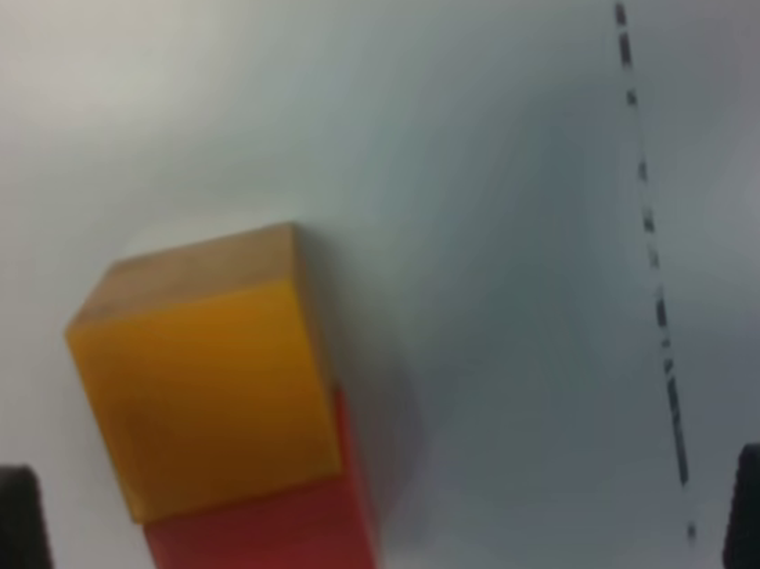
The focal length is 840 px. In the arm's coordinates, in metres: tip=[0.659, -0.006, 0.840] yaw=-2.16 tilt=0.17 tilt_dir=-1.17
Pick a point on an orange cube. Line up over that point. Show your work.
Orange cube: pixel (198, 350)
Spot straight below the gripper: (338, 383)
Offset right in the picture ≈ -0.026 m
Offset up in the picture ≈ 0.009 m
Picture right, in the arm's axes = (cos(yaw), sin(yaw)) = (cos(-2.16), sin(-2.16)) = (-0.556, -0.831)
Picture up, in the arm's axes = (-sin(yaw), cos(yaw)) = (0.831, -0.556)
Move = offset right · picture right + offset up · picture up = -0.026 · (-0.556, -0.831) + 0.009 · (0.831, -0.556) = (0.022, 0.017) m
Target = tip + move = (0.659, -0.006) + (0.022, 0.017) = (0.681, 0.011) m
Length of the move = √(0.022² + 0.017²) = 0.028 m
Lined up before moving (within 0.02 m)? 0.028 ≥ 0.02, so no
